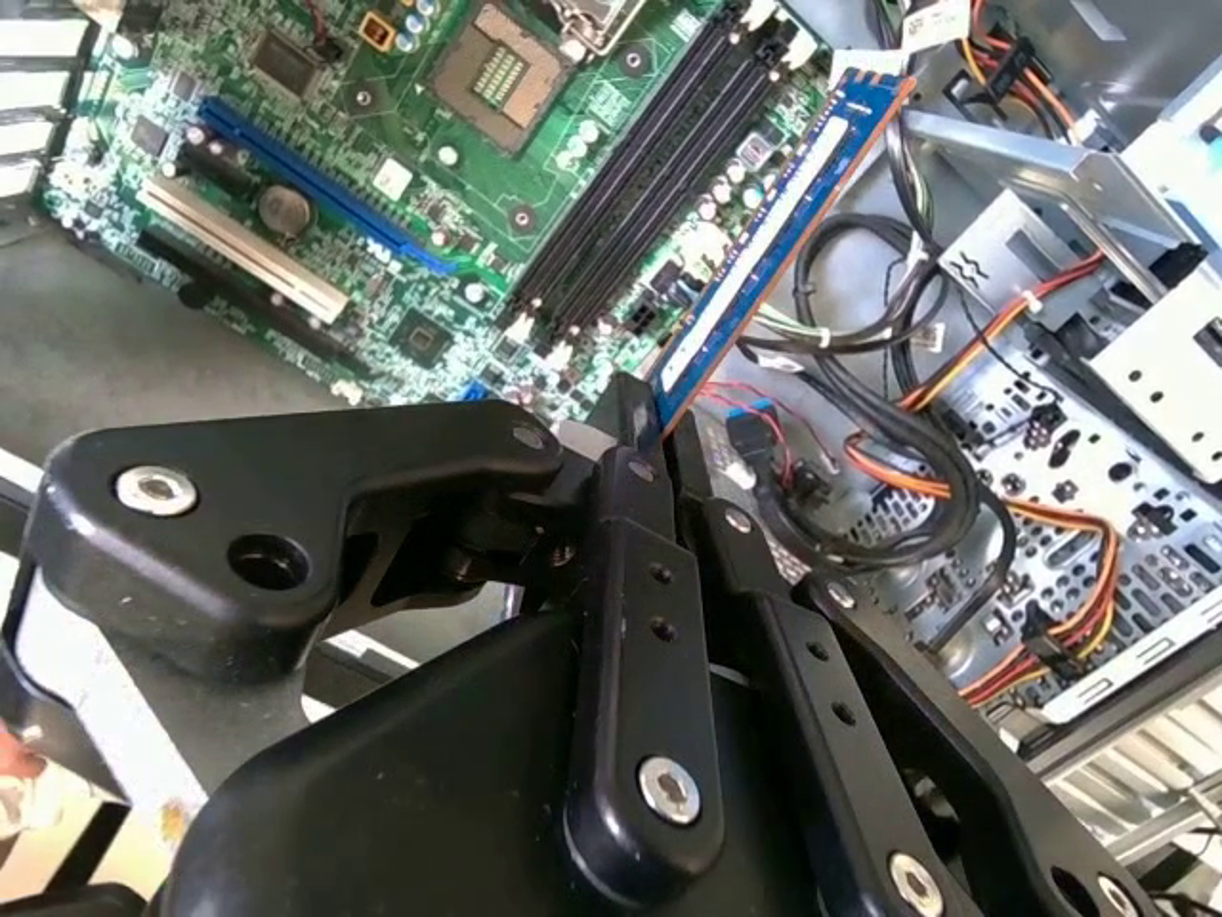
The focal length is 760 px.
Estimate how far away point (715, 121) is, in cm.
29.7
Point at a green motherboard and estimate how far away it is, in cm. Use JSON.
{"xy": [327, 115], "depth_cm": 29.9}
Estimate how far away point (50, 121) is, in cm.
29.3
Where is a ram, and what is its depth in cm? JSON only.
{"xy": [789, 230], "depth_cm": 13.8}
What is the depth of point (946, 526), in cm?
27.8
